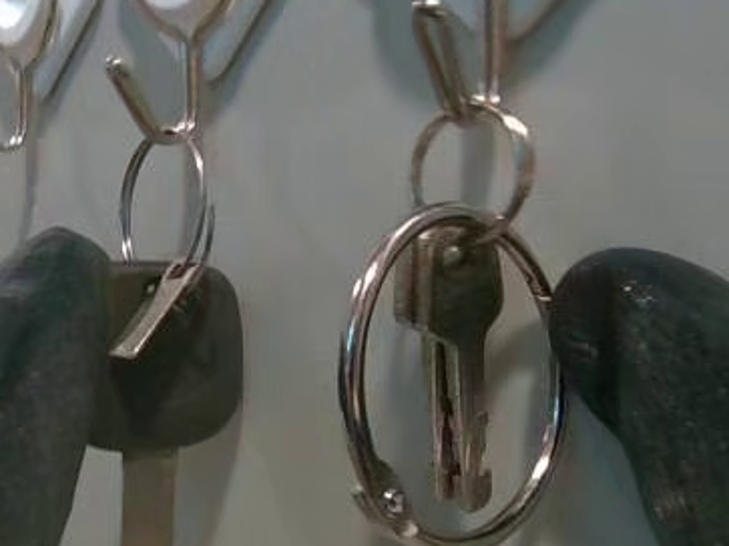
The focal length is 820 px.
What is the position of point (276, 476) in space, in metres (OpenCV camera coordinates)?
(-0.015, 0.033, 0.134)

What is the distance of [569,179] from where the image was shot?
0.339ft

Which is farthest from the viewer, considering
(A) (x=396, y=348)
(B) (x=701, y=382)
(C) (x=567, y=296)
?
(A) (x=396, y=348)

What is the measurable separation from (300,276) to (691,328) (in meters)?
0.07

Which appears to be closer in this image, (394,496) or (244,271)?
(394,496)

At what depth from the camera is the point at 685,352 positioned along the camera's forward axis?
0.08 m

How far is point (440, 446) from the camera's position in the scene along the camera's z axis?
107 millimetres

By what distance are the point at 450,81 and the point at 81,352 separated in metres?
0.06

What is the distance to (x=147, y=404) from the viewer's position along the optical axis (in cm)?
13.4

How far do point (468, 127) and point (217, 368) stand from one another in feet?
0.19

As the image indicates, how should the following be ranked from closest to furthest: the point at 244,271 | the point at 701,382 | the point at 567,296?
1. the point at 701,382
2. the point at 567,296
3. the point at 244,271

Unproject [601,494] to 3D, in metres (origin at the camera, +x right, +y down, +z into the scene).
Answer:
(0.028, 0.026, 0.100)

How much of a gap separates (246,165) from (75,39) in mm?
60

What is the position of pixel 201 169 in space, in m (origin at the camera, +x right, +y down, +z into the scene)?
(-0.030, -0.019, 0.146)

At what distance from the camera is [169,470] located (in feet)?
0.49

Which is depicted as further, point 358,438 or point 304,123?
point 304,123

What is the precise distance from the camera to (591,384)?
99mm

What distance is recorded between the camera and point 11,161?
0.19 m

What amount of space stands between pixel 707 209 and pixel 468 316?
1.14 inches

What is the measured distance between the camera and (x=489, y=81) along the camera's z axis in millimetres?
108

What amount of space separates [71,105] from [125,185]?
2.6cm

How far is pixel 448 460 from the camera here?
0.11 metres

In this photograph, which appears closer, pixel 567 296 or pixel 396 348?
pixel 567 296
